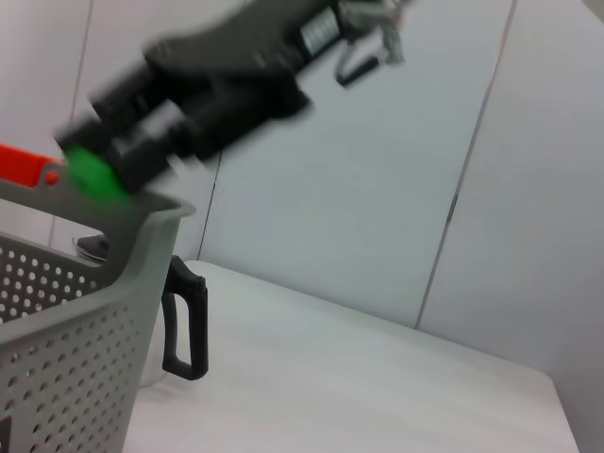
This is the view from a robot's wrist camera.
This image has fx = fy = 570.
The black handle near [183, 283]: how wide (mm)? 40 millimeters
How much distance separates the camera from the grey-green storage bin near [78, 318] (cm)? 26.3 centimeters
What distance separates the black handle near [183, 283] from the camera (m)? 0.496 meters
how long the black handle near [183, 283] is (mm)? 103 millimeters
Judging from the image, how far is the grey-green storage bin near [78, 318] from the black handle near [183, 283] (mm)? 233 millimeters
